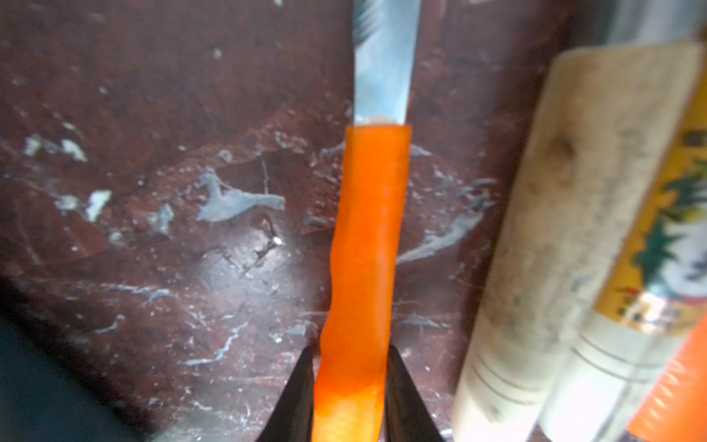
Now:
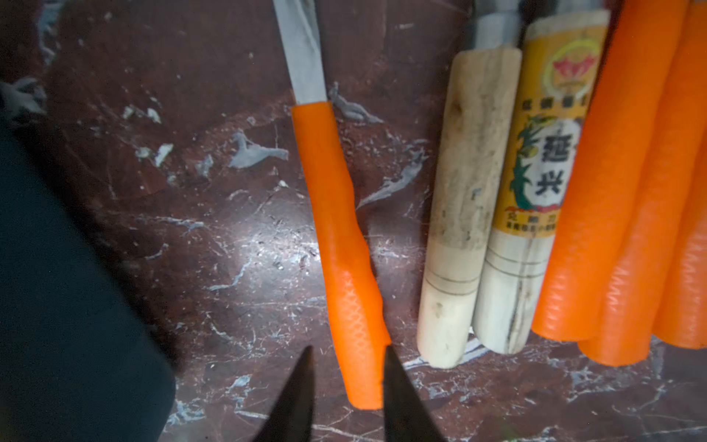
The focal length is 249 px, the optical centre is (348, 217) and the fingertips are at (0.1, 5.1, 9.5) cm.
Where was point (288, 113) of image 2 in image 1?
[283, 143]
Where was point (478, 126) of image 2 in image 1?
[606, 182]
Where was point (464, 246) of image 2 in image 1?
[547, 349]
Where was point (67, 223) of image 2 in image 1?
out of view
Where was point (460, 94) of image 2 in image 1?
[574, 126]
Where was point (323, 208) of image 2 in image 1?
[351, 286]
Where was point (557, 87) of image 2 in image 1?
out of view
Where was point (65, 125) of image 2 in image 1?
out of view
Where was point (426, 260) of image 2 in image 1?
[475, 336]
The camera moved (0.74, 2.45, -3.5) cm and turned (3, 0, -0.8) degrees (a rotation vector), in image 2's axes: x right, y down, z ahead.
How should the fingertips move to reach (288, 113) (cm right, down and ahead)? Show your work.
Same point in image 1: (283, 143)
Lens distortion: small, but non-square pixels can throw off triangulation
Depth by eye ≈ 9.9 cm
Right of the camera ≈ -2.4 cm
Down from the camera ≈ -3.9 cm
From the fingertips = (right, down, depth) − fingertips = (-2.4, -3.9, 9.9) − (0.1, 5.1, 9.5) = (-2.5, -9.0, 0.4) cm
Between the fingers? no
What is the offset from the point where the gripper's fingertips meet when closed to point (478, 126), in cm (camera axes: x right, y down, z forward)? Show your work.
Same point in image 1: (606, 182)
Lens distortion: small
Corrected for the turn = (606, 182) rotated by (-3, 0, 0.8) degrees = (605, 199)
Disparity in x = 605 − 478 = 127 px
Pixels from centre = 605 − 348 = 257 px
Depth = (focal length × move right − pixels from centre × move ahead) / disparity = (249 × 0.74 − 257 × (-3.5)) / 127 = (184.26 − (-899.5)) / 127 = 1083.76 / 127 = 8.5 cm
Right of the camera ≈ 4.5 cm
Down from the camera ≈ -2.9 cm
From the fingertips = (right, down, depth) − fingertips = (4.5, -2.9, 8.5) − (0.1, 5.1, 9.5) = (4.4, -8.0, -1.0) cm
Between the fingers? no
